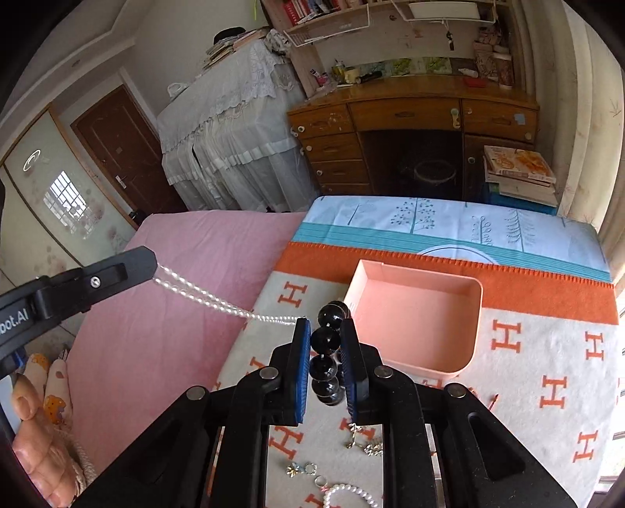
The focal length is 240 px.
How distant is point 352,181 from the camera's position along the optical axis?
129.3 cm

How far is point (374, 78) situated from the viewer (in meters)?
1.06

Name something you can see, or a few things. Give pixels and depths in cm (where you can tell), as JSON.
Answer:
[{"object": "black beads", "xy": [326, 340], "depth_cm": 12.2}, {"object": "pearl strand", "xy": [203, 293]}, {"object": "blanket", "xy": [547, 351]}, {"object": "pink tray", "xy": [474, 332], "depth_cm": 23.6}]

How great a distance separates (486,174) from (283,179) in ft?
3.59

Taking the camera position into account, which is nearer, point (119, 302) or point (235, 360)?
point (235, 360)

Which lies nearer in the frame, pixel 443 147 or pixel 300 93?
pixel 443 147

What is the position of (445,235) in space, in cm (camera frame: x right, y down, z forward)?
(21.5, -6.0, 37.9)

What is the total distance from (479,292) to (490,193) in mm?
599

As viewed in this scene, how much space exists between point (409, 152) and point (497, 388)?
1.39 metres

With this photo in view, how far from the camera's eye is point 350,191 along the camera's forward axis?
4.498 ft

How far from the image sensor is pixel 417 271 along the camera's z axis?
0.31 meters

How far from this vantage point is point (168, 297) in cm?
78.5

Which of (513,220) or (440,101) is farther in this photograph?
(440,101)

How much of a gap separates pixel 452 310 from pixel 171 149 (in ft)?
7.67

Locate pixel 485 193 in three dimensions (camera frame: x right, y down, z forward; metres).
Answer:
(0.594, -0.278, 0.701)

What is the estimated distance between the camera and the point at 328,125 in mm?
1033

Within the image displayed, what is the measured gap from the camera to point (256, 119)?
108.0 centimetres

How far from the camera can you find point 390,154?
1.24 metres
